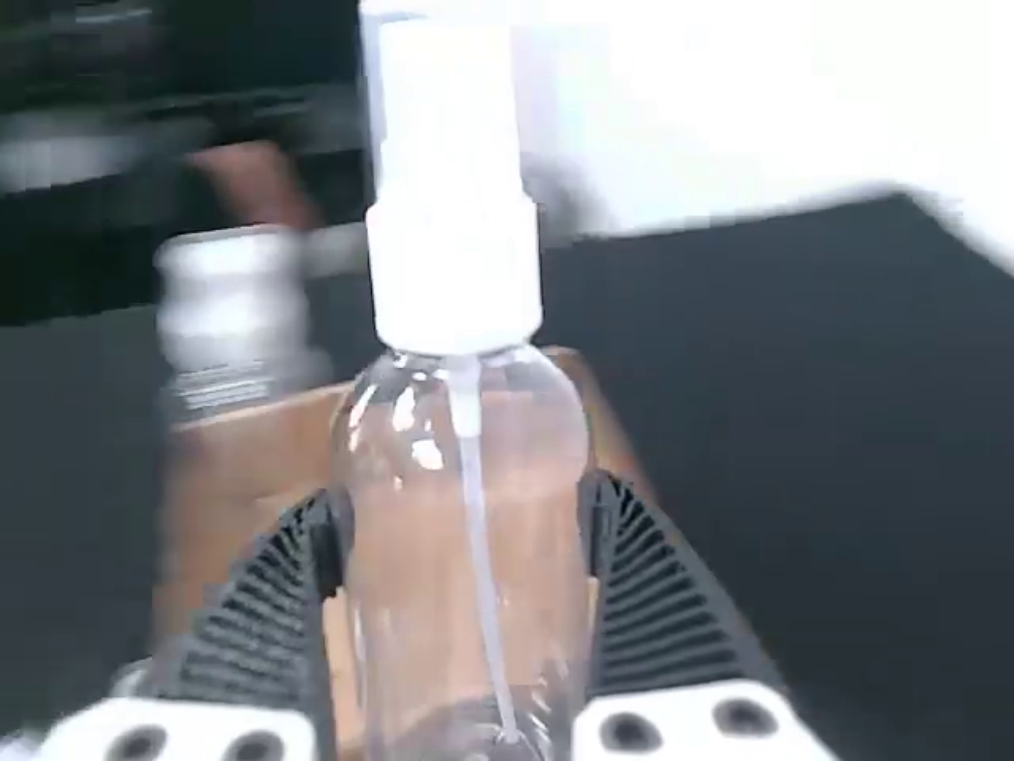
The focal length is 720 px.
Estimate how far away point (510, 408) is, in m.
0.108
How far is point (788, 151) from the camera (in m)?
0.635
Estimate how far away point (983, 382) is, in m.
0.357
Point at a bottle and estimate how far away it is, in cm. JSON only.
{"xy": [463, 439], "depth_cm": 10.7}
